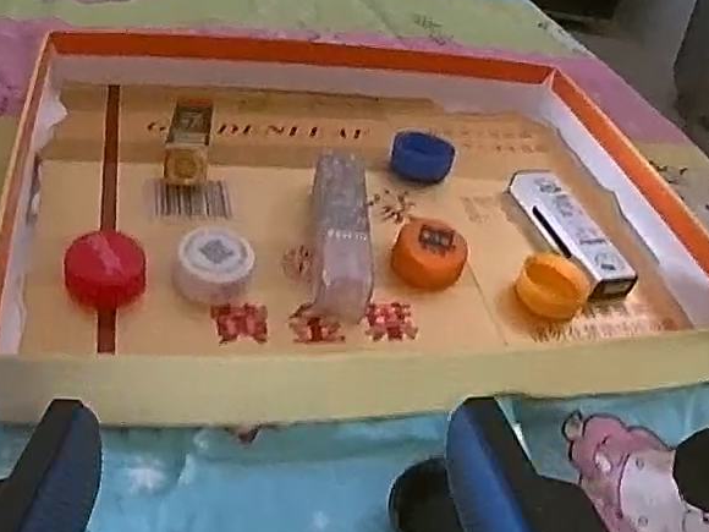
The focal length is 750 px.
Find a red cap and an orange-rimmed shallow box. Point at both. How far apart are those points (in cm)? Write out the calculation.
Red cap: pixel (106, 261), depth ≈ 26.1 cm
Orange-rimmed shallow box: pixel (66, 177), depth ≈ 30.9 cm
Gap in the image plane ≈ 4.3 cm
Depth gap = 30.9 − 26.1 = 4.8 cm
Straight-line distance = √(gap in the image plane² + depth gap²) = √(4.3² + 4.8²) = 6.4 cm
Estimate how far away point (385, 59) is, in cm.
41.2
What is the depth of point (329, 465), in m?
0.222
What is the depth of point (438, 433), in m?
0.237
